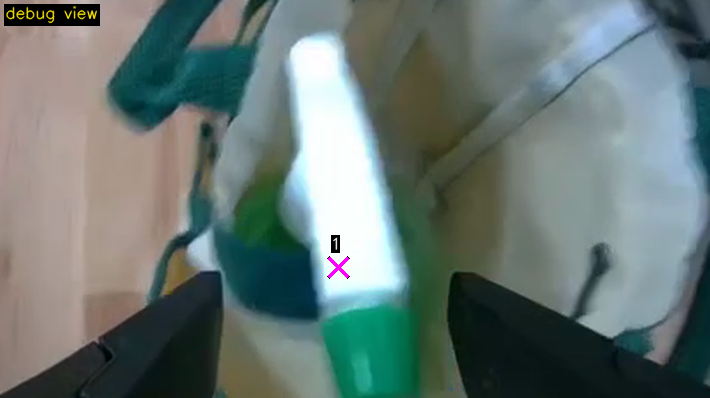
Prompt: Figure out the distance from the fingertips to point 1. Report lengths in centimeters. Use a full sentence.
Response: Point 1 lies roughly 1.4 centimeters from the fingertips.

